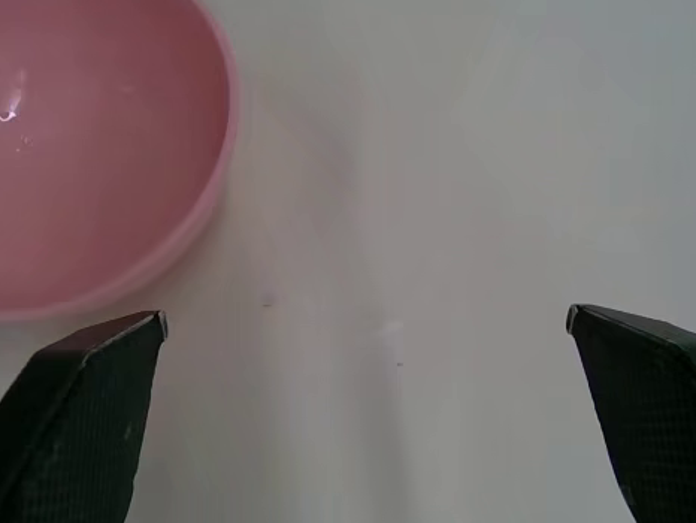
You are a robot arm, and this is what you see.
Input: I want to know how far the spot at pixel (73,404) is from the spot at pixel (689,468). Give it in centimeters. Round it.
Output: Approximately 7 cm.
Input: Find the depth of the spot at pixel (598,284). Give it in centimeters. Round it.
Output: I'd estimate 24 cm.
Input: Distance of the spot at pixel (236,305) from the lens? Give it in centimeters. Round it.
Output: Estimated at 24 cm.
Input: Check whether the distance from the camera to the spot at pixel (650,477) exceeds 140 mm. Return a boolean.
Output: False
